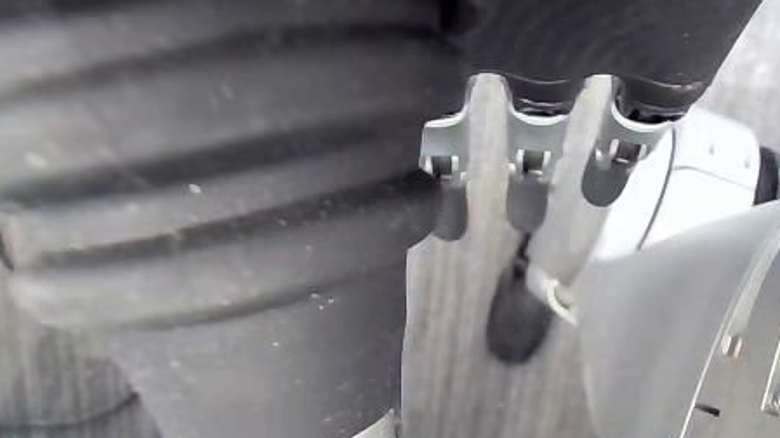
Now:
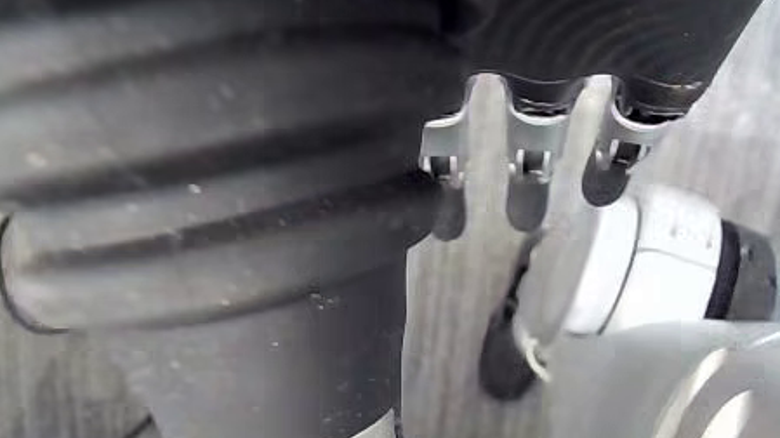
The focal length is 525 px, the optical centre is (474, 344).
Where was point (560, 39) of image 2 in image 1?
on the gripper
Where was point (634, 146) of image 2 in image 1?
on the gripper
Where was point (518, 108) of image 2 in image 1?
on the gripper
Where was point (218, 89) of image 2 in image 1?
on the gripper
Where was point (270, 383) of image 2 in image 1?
on the gripper
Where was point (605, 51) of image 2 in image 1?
on the gripper
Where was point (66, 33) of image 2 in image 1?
on the gripper
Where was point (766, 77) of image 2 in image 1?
out of view
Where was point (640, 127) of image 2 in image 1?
on the gripper
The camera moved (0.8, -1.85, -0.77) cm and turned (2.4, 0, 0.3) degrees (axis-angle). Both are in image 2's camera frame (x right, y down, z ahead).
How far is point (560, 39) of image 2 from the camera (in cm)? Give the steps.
In image 1: it moves with the camera, so can't triangulate
Estimated depth ≈ 9.1 cm
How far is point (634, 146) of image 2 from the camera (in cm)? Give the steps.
In image 1: it moves with the camera, so can't triangulate
Estimated depth ≈ 15.7 cm
